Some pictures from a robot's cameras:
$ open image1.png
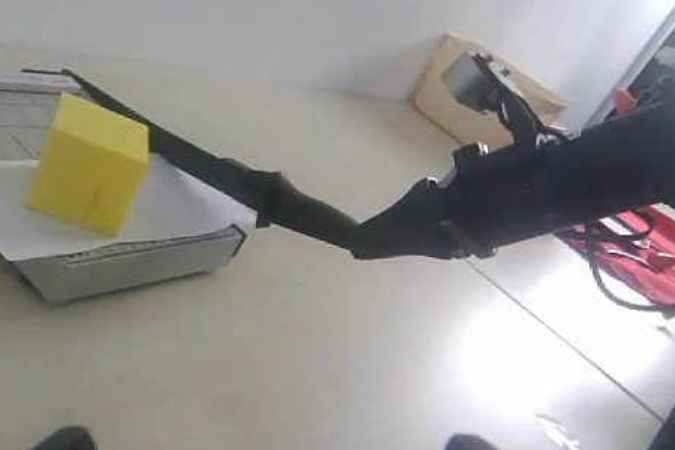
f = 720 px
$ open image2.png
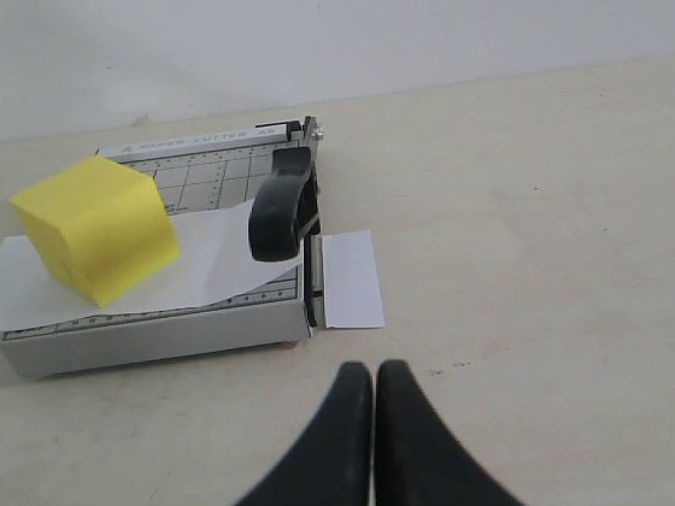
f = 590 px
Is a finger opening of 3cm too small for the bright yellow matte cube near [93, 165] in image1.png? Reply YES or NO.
YES
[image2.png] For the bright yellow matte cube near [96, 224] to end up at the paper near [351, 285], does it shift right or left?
right
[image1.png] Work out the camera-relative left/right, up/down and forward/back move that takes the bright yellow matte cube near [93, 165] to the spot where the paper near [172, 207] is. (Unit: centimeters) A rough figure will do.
right by 4, down by 1 and forward by 10
